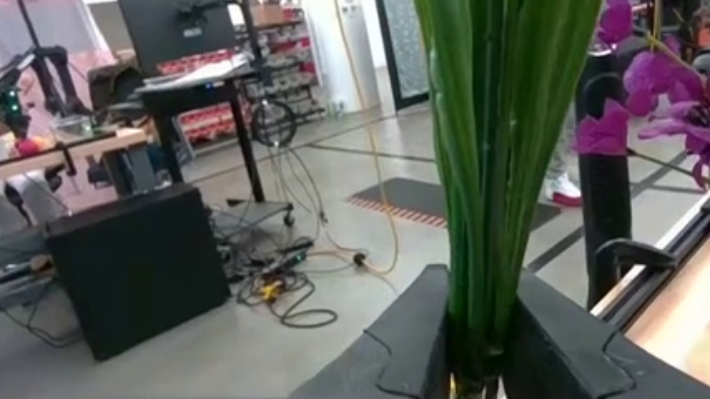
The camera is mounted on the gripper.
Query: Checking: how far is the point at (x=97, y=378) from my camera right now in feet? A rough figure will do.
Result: Close to 7 feet.
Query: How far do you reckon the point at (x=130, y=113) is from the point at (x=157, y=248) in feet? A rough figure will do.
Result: About 3 feet, straight-line.
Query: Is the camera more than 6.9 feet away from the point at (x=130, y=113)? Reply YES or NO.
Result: YES
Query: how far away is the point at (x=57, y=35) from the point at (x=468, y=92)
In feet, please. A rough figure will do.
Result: Around 14 feet.
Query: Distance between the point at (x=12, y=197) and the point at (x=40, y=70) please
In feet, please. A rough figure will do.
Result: It's about 2 feet.
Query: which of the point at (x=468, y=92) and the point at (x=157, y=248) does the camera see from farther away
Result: The point at (x=157, y=248), it's more distant.
